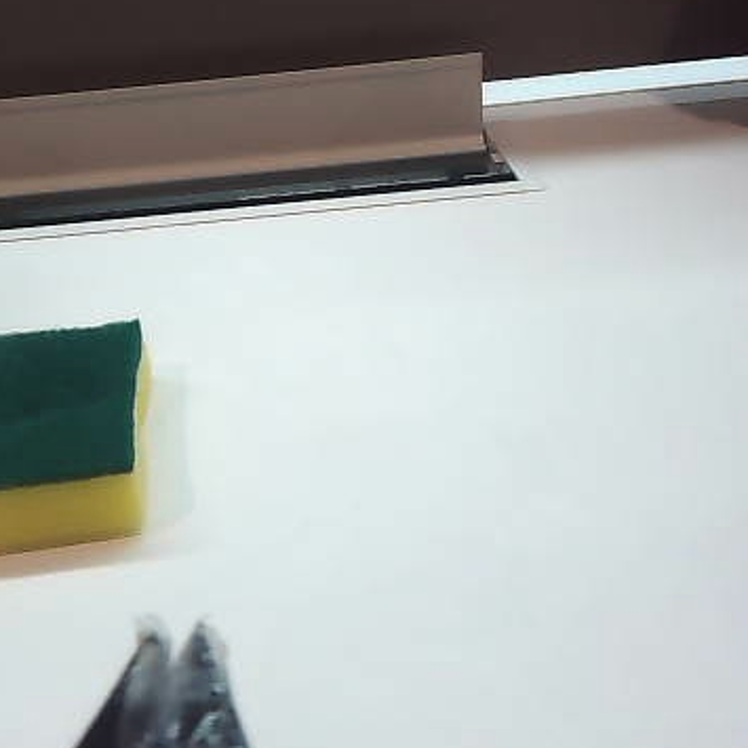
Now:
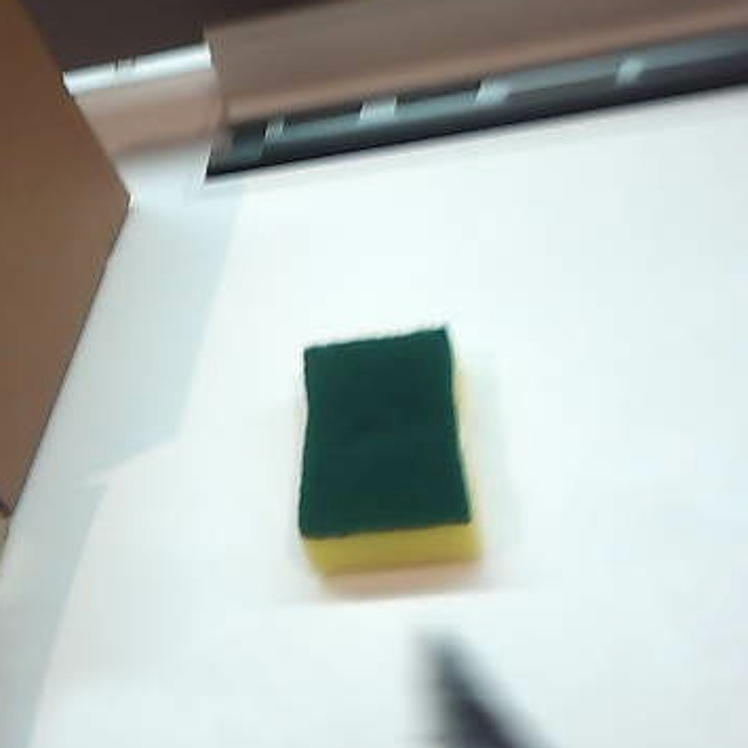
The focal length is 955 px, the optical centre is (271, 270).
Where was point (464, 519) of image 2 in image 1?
[128, 468]
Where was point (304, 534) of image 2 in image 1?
out of view
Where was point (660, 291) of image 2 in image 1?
[353, 319]
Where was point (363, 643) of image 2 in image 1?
out of view
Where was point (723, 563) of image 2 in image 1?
[394, 521]
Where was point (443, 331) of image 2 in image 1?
[136, 322]
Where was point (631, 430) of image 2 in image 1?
[314, 420]
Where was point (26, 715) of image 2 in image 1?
out of view
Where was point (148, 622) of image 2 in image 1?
out of view
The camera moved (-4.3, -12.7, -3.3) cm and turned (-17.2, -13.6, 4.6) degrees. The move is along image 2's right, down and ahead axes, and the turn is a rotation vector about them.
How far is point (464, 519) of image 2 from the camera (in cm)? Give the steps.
In image 1: (128, 468)
Lens distortion: small
With the camera's turn undone = (128, 468) rotated by (17.2, 13.6, -4.6) degrees = (362, 178)
Shift in y = 178 − 519 = -341 px
Pixels from centre = 178 − 270 = -92 px
Depth = (focal length × move down − pixels from centre × move ahead) / shift = (955 × (-12.7) − (-92) × (-3.3)) / (-341) = (-12128.5 − 303.6) / (-341) = -12432.1 / (-341) = 36.5 cm
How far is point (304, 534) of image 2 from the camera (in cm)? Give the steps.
In image 1: out of view, so can't triangulate
Estimated depth ≈ 38.3 cm
